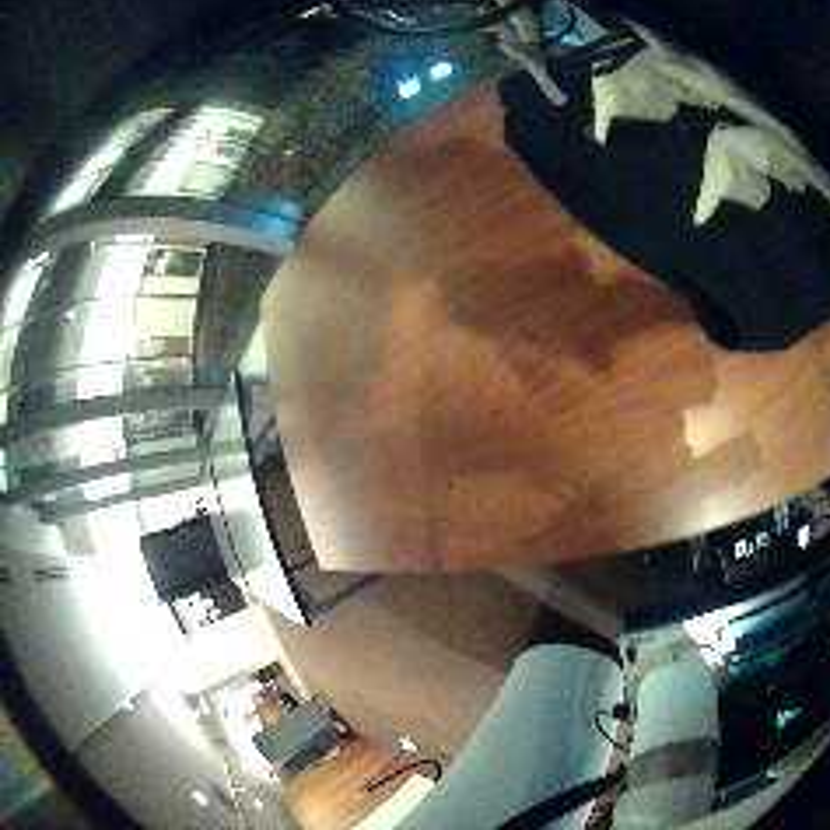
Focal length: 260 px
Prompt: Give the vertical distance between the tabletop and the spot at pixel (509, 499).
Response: About 0.0 centimeters.

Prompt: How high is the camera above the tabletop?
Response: About 20.7 centimeters.

